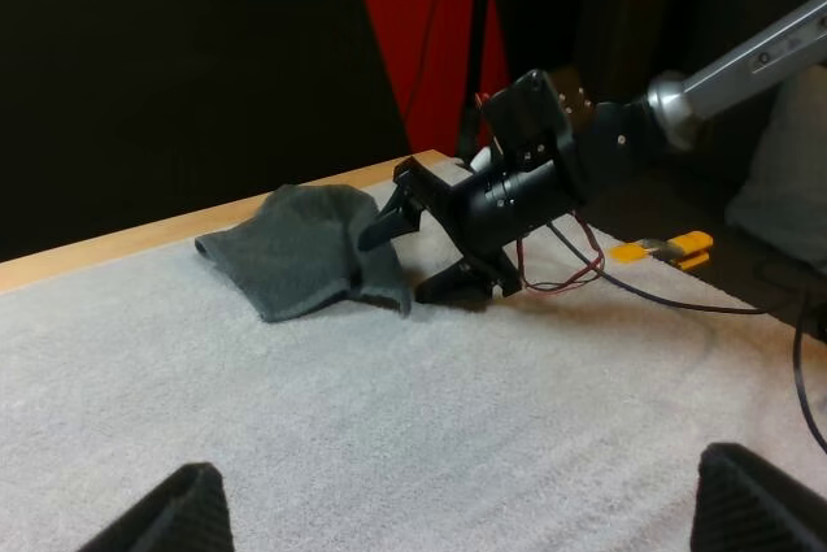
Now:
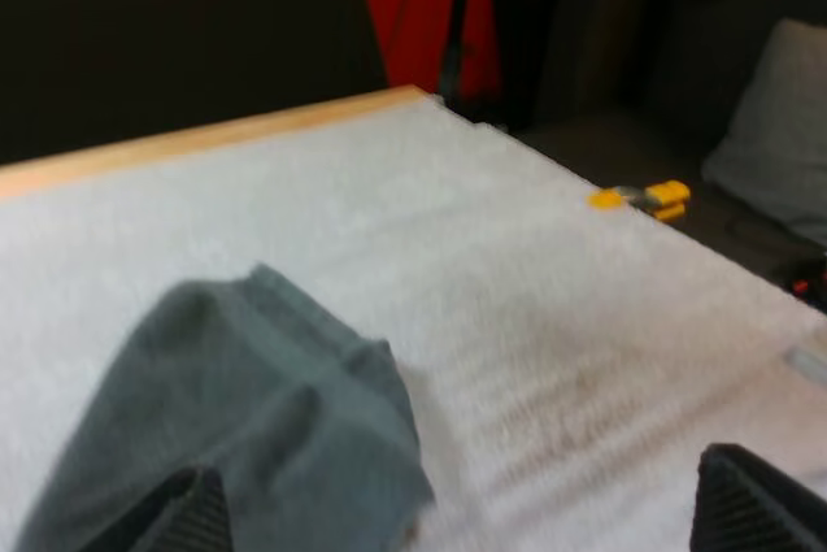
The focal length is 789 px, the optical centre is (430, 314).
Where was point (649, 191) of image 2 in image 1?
[672, 242]
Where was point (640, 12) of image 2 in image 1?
[653, 64]
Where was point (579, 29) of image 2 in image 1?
[594, 83]
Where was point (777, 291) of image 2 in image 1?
[807, 338]
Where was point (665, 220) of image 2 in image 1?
[690, 270]
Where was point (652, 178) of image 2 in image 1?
[675, 225]
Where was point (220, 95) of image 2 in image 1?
[247, 166]
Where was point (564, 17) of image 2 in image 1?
[578, 73]
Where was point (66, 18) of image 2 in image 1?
[99, 102]
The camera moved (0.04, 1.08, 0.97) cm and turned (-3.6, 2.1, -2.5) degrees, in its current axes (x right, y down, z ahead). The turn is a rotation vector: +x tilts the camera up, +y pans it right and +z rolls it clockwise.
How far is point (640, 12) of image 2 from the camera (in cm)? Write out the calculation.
In image 1: (653, 64)
Lens distortion: small
Without the rotation = (653, 64) rotated by (3.6, -2.1, 2.5) degrees = (638, 21)
Parallax in y = 21 − 12 = 9 px, too small to triangulate
Depth ≈ 163.0 cm
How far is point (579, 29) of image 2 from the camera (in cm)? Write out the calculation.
In image 1: (594, 83)
Lens distortion: small
Without the rotation = (594, 83) rotated by (3.6, -2.1, 2.5) degrees = (578, 37)
Parallax in y = 37 − 29 = 8 px, too small to triangulate
Depth ≈ 159.5 cm
